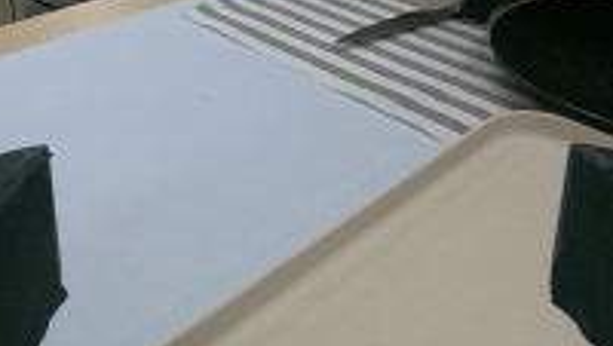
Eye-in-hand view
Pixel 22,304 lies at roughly 8.5 cm from the camera.
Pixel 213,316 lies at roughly 25.4 cm from the camera.
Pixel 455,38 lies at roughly 49.4 cm from the camera.
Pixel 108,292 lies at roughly 27.6 cm from the camera.
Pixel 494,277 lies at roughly 29.1 cm from the camera.
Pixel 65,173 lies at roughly 34.2 cm from the camera.
